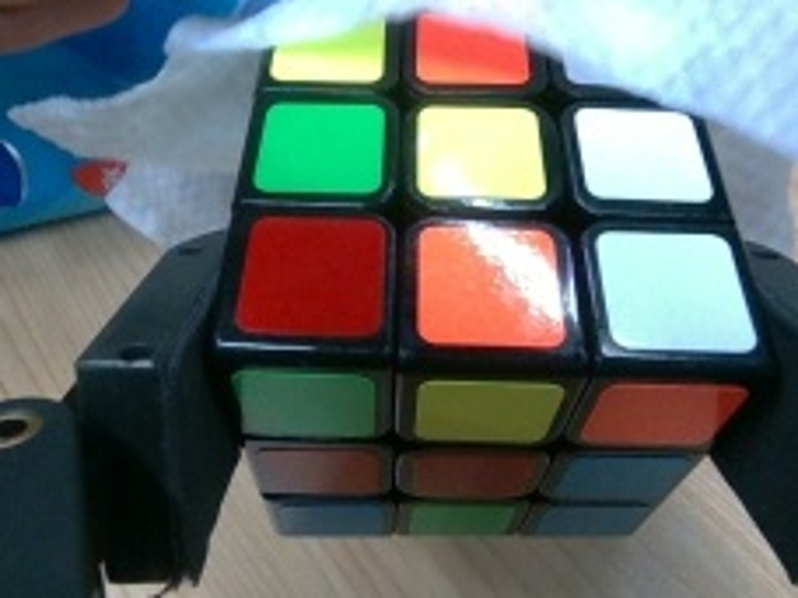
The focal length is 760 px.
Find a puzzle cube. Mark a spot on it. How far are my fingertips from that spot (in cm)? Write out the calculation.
Where the fingertips would meet: pixel (451, 295), depth ≈ 11.2 cm
Puzzle cube: pixel (484, 267), depth ≈ 7.0 cm
Forward = object depth − fingertip depth = 7.0 − 11.2 = -4.2 cm
Right of the fingertips ≈ 0.0 cm
Down from the fingertips ≈ -0.5 cm
Straight-line distance = √(forward² + right² + down²) = √((-4.2)² + 0.0² + (-0.5)²) = 4.2 cm
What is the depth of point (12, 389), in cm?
20.5
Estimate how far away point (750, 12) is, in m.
0.103
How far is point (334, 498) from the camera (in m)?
0.089
